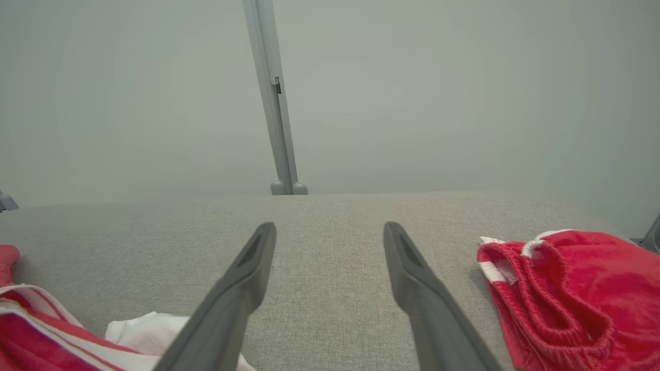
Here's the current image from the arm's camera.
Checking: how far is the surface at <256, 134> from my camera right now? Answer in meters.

Approximately 0.70m.

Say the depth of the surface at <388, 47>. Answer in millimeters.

Approximately 572mm.

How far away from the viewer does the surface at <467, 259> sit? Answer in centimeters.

Approximately 26cm.

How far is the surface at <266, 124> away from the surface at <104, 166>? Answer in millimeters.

Approximately 532mm.

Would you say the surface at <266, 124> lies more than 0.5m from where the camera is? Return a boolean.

True

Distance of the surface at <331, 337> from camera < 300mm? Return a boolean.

True

